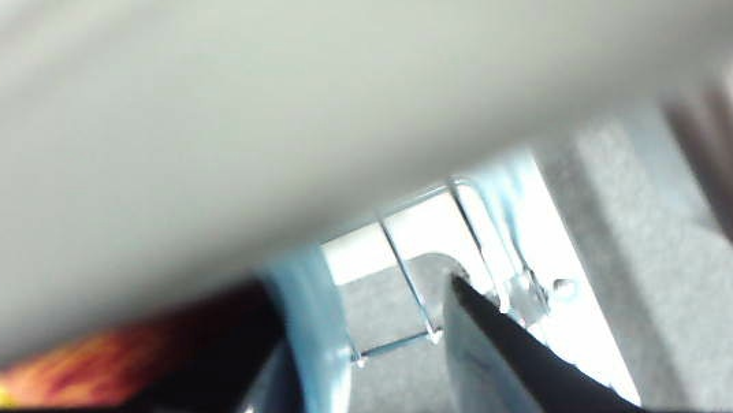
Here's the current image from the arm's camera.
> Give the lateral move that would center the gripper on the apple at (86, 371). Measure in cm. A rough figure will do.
5 cm left
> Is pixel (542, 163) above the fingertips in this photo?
yes
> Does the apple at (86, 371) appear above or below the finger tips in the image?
below
